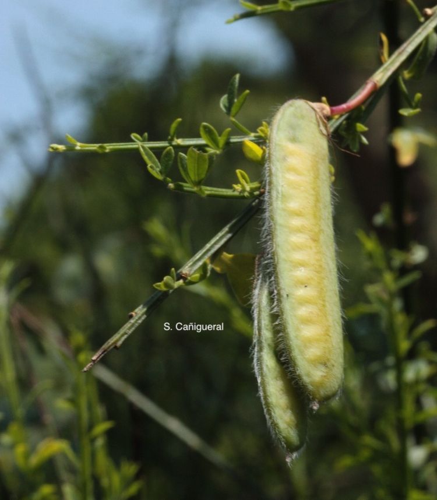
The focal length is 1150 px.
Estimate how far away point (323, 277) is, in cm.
15.7
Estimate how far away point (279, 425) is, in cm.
15.8
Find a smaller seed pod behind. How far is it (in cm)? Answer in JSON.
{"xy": [275, 377], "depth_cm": 16.1}
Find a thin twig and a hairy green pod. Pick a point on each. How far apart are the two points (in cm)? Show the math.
Thin twig: at (148, 144), depth ≈ 17.4 cm
Hairy green pod: at (303, 246), depth ≈ 15.6 cm
Gap in the image plane ≈ 2.7 cm
Depth gap = 17.4 − 15.6 = 1.8 cm
Distance = √(gap in the image plane² + depth gap²) = √(2.7² + 1.8²) = 3.2 cm
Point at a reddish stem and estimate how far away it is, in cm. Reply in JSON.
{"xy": [355, 99], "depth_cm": 17.0}
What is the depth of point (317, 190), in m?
0.159
